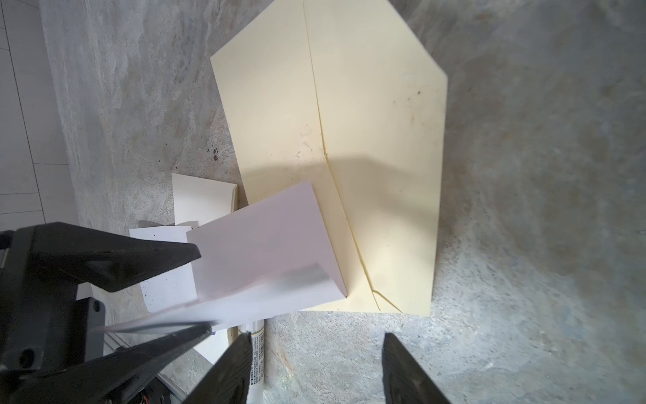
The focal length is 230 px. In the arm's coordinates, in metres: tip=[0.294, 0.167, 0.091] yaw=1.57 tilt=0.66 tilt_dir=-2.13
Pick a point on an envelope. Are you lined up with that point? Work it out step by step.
Envelope: pixel (377, 140)
Spot straight below the gripper: (369, 282)
Offset right in the picture ≈ 0.004 m
Offset up in the picture ≈ 0.088 m
Picture right, in the arm's axes = (cos(yaw), sin(yaw)) = (cos(1.57), sin(1.57)) = (0.001, 1.000)
Picture up, in the arm's axes = (-sin(yaw), cos(yaw)) = (-1.000, 0.001)
Move = offset right · picture right + offset up · picture up = 0.004 · (0.001, 1.000) + 0.088 · (-1.000, 0.001) = (-0.088, 0.004) m
Target = tip + move = (0.294, 0.167) + (-0.088, 0.004) = (0.206, 0.171) m
Length of the move = √((-0.088)² + 0.004²) = 0.088 m
Lined up (within 0.02 m)? 0.088 ≥ 0.02, so no
